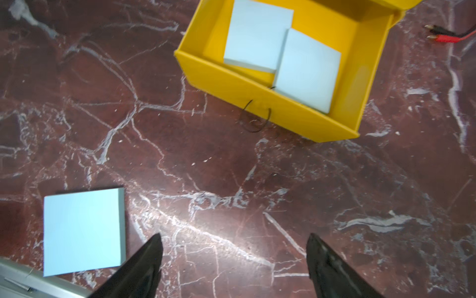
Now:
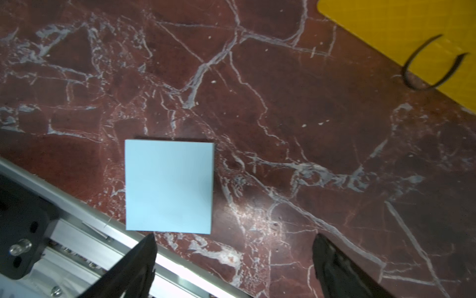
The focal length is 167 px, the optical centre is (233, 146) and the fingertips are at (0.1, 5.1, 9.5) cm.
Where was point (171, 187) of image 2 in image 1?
[85, 230]
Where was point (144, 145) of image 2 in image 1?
[60, 199]
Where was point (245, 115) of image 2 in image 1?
[147, 162]
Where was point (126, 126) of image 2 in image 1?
[48, 185]
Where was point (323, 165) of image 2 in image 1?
[212, 191]
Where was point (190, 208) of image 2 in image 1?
[102, 246]
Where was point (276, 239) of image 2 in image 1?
[182, 260]
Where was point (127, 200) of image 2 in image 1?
[44, 249]
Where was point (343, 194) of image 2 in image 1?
[231, 212]
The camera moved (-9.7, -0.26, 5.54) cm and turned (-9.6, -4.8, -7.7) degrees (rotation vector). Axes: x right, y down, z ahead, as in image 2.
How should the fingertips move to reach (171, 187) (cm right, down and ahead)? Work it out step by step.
In image 1: (85, 230)
Lens distortion: small
Corrected for the turn = (85, 230) rotated by (9.6, 4.8, 7.7) degrees = (108, 176)
Disparity in x = 108 − 171 = -63 px
Pixels from centre = 108 − 233 = -125 px
Depth = (focal length × move right − pixels from centre × move ahead) / disparity = (167 × (-9.7) − (-125) × 5.54) / (-63) = (-1619.9 − (-692.5)) / (-63) = -927.4 / (-63) = 14.7 cm
Right of the camera ≈ -5.5 cm
Down from the camera ≈ 3.3 cm
From the fingertips = (right, down, depth) − fingertips = (-5.5, 3.3, 14.7) − (0.1, 5.1, 9.5) = (-5.6, -1.8, 5.2) cm
If I closed now, would that point be between the fingertips? no
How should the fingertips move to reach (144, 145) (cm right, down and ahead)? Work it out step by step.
In image 1: (60, 199)
Lens distortion: small
Corrected for the turn = (60, 199) rotated by (9.6, 4.8, 7.7) degrees = (87, 147)
Disparity in x = 87 − 144 = -57 px
Pixels from centre = 87 − 233 = -146 px
Depth = (focal length × move right − pixels from centre × move ahead) / disparity = (167 × (-9.7) − (-146) × 5.54) / (-57) = (-1619.9 − (-808.84)) / (-57) = -811.06 / (-57) = 14.2 cm
Right of the camera = (x − centre x) × depth / focal length = (144 − 233) × 14.2 / 167 = -7.6 cm
Down from the camera = (y − centre y) × depth / focal length = (145 − 146) × 14.2 / 167 = -0.1 cm
From the fingertips = (right, down, depth) − fingertips = (-7.6, -0.1, 14.2) − (0.1, 5.1, 9.5) = (-7.7, -5.2, 4.7) cm
If I closed now, would that point be between the fingertips? no
